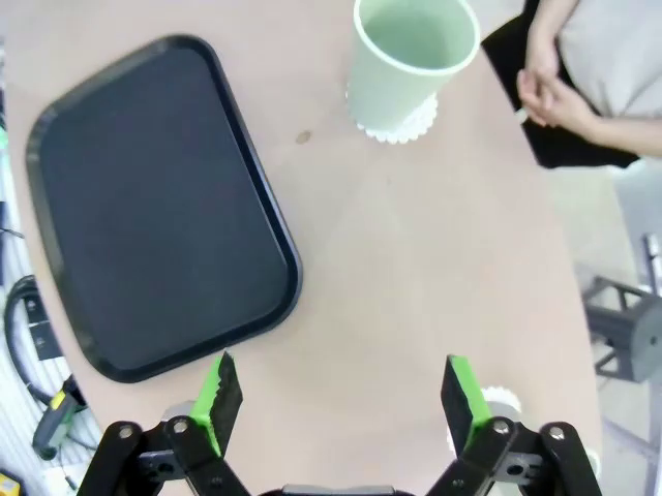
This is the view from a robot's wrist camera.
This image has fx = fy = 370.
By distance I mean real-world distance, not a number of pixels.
The direct distance between pixel (356, 158) and pixel (330, 444) works out to 30.4 cm.
The z-distance from the camera to pixel (518, 257) is 38.2 cm.
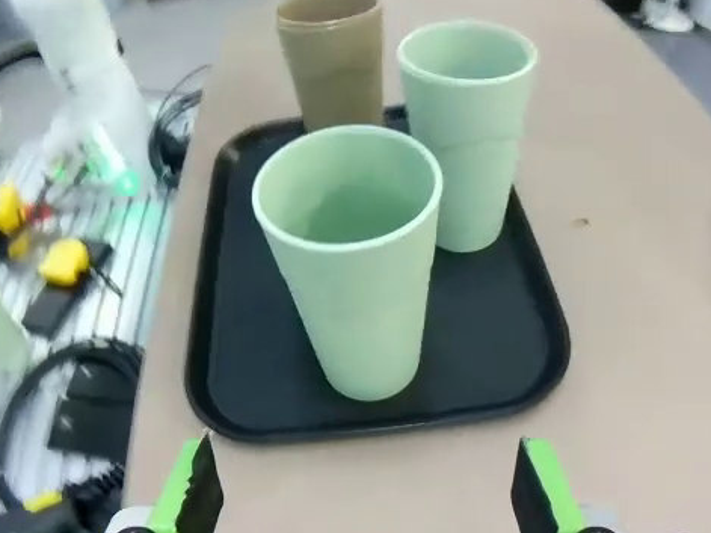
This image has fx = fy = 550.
The direct distance between pixel (196, 363) and pixel (397, 257) works out to 19.6 cm.
The z-distance from the camera to pixel (281, 361) is 36.9 cm.
